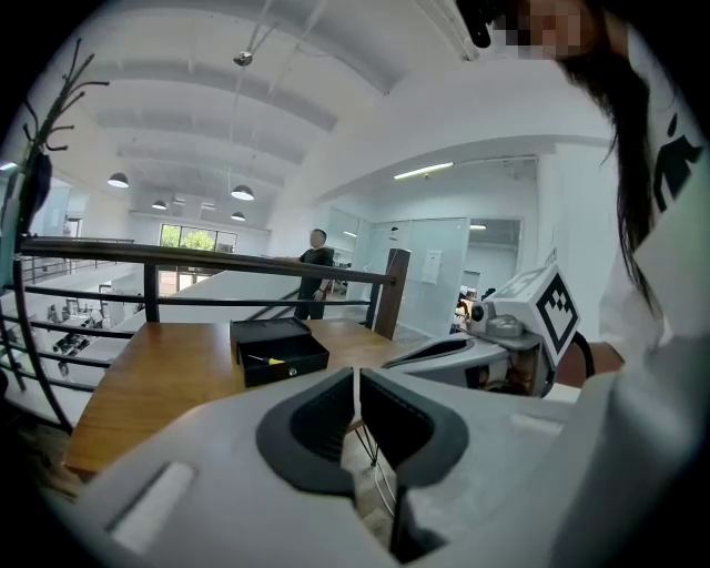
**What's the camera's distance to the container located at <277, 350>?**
0.47 meters.

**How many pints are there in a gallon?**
There are 8 pints in a gallon.

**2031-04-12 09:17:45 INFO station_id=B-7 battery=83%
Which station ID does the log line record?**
Station B-7

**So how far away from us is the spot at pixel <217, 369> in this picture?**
0.34 meters.

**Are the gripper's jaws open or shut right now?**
The gripper looks nearly closed, with only a narrow gap between its tips.

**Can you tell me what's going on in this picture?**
A wide-angle view over a gripper shows a wooden table holding a black box, next to a railing in a bright white building, with one person standing in the background and another close by on the right.

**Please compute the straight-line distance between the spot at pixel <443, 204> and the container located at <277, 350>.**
3.49 meters.

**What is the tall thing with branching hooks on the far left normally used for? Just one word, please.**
Hanging

